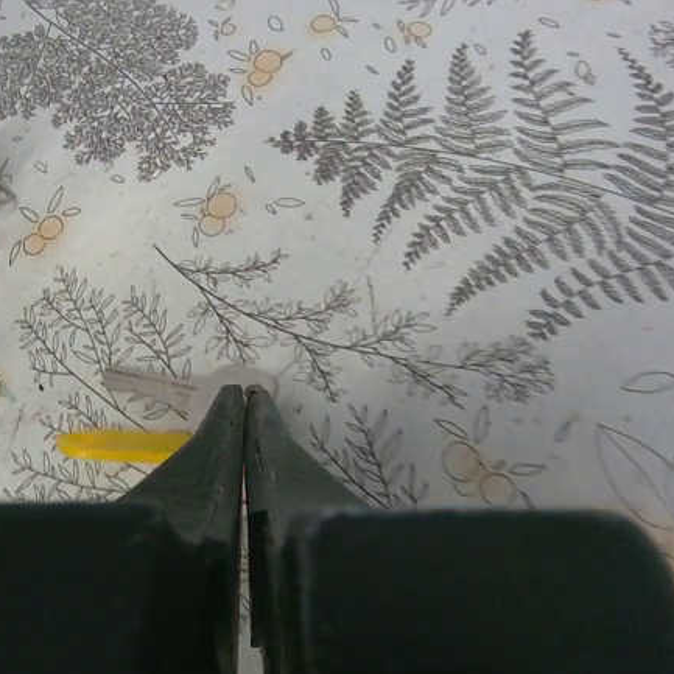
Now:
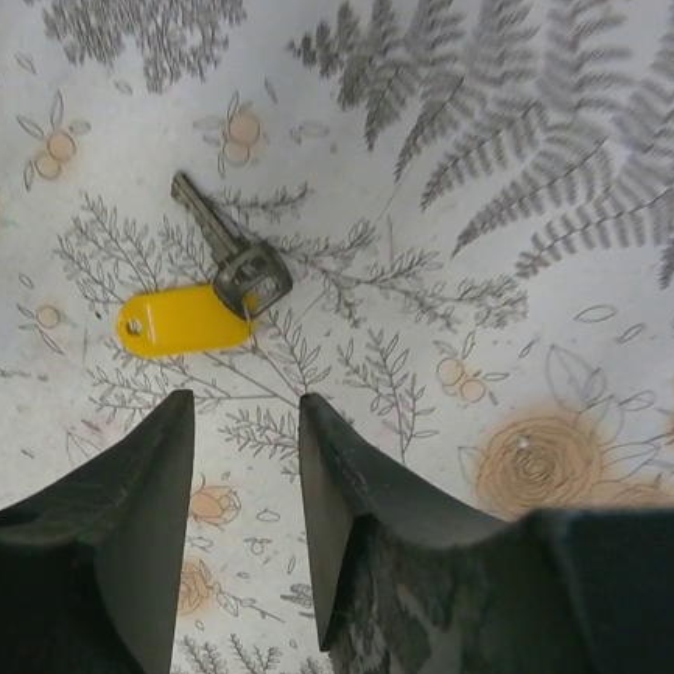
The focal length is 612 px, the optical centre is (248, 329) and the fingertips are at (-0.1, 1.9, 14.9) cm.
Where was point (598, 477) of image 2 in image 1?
out of view
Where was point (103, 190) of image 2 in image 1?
[78, 263]
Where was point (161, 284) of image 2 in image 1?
[115, 353]
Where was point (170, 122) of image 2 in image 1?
[153, 203]
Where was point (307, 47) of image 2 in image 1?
[285, 139]
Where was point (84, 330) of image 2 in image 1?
[22, 405]
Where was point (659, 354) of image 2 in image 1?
out of view
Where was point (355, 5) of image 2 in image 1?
[330, 107]
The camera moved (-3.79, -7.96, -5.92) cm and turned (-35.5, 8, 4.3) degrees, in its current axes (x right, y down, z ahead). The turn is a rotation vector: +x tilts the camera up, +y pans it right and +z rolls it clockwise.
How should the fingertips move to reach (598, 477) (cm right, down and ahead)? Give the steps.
Same point in image 1: out of view, so can't triangulate
Depth by eye ≈ 20.9 cm
Right of the camera ≈ 12.1 cm
Down from the camera ≈ 5.1 cm
From the fingertips = (right, down, depth) − fingertips = (12.1, 5.1, 20.9) − (-0.1, 1.9, 14.9) = (12.2, 3.2, 6.0) cm
If I closed now, would that point be between the fingertips? no
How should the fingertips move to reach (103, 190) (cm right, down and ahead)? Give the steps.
Same point in image 1: (78, 263)
Lens distortion: small
With the camera's turn undone = (78, 263) rotated by (35.5, -8, -4.3) degrees = (-122, -212)
Disparity in y = -212 − 190 = -402 px
Pixels from centre = -212 − 329 = -541 px
Depth = (focal length × move down − pixels from centre × move ahead) / disparity = (612 × (-7.96) − (-541) × (-5.92)) / (-402) = (-4871.52 − 3202.72) / (-402) = -8074.24 / (-402) = 20.1 cm
Right of the camera = (x − centre x) × depth / focal length = (103 − 248) × 20.1 / 612 = -4.8 cm
Down from the camera = (y − centre y) × depth / focal length = (190 − 329) × 20.1 / 612 = -4.6 cm
From the fingertips = (right, down, depth) − fingertips = (-4.8, -4.6, 20.1) − (-0.1, 1.9, 14.9) = (-4.7, -6.5, 5.2) cm
If I closed now, would that point be between the fingertips? no
